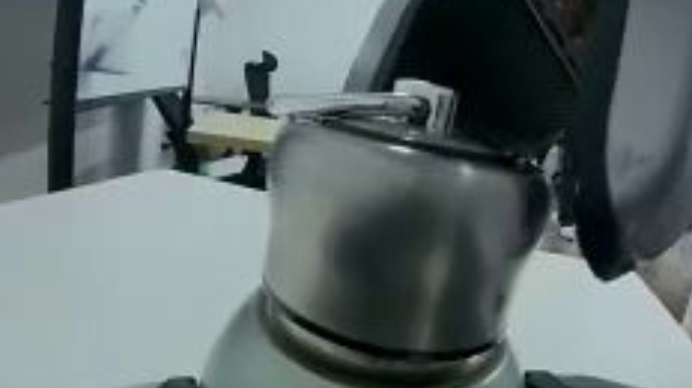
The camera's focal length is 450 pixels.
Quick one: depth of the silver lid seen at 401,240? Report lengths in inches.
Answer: Maybe 2.9 inches.
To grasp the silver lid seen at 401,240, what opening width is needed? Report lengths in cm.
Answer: Just about 4.7 centimetres.
